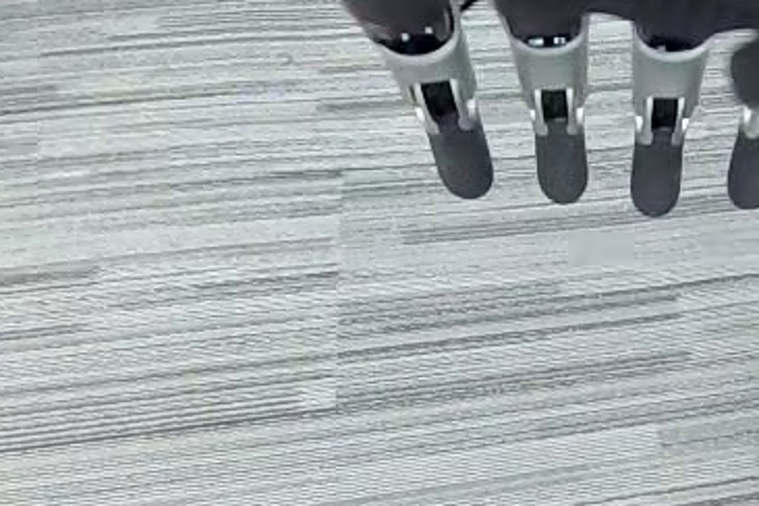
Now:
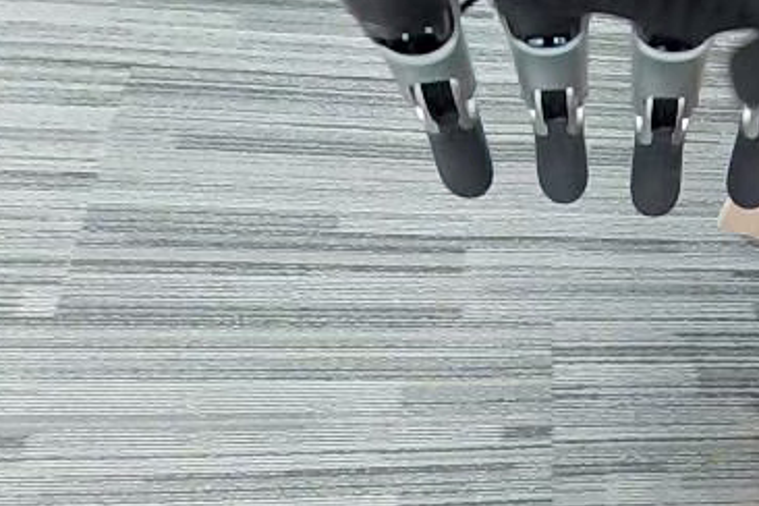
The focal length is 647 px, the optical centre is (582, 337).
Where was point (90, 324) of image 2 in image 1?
[369, 409]
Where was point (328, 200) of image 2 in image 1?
[546, 269]
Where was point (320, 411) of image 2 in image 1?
[592, 463]
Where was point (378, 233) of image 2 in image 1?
[598, 293]
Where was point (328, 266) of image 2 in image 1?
[562, 328]
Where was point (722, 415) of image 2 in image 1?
out of view
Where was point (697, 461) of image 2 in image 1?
out of view
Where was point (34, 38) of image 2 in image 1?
[247, 159]
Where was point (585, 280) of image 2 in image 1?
out of view
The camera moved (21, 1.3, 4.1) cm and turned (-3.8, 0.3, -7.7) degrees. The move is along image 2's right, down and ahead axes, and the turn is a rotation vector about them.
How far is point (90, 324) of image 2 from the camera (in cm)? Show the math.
In image 1: (369, 409)
Lens distortion: small
Without the rotation = (369, 409) rotated by (3.8, -0.3, 7.7) degrees = (361, 337)
Parallax in x = 361 - 90 = 271 px
Pixels from centre = 361 - 582 = -221 px
Depth = (focal length × move right - pixels from centre × move ahead) / parallax = (647 × 21 - (-221) × 4.1) / 271 = (13587 - (-906.1)) / 271 = 14493.1 / 271 = 53.5 cm
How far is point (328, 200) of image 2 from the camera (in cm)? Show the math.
In image 1: (546, 269)
Lens distortion: small
Without the rotation = (546, 269) rotated by (3.8, -0.3, 7.7) degrees = (555, 221)
Parallax in x = 555 - 328 = 227 px
Pixels from centre = 555 - 582 = -27 px
Depth = (focal length × move right - pixels from centre × move ahead) / parallax = (647 × 21 - (-27) × 4.1) / 227 = (13587 - (-110.7)) / 227 = 13697.7 / 227 = 60.3 cm
